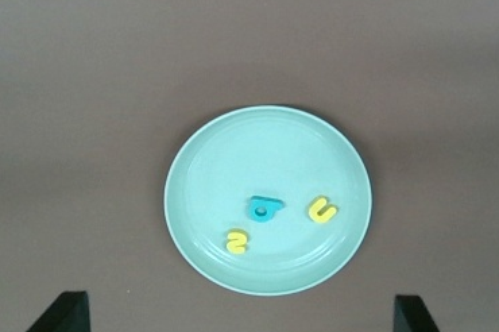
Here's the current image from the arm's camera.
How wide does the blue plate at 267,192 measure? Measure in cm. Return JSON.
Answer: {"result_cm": 19.7}
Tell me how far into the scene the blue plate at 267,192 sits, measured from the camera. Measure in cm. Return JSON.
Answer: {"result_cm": 51.6}
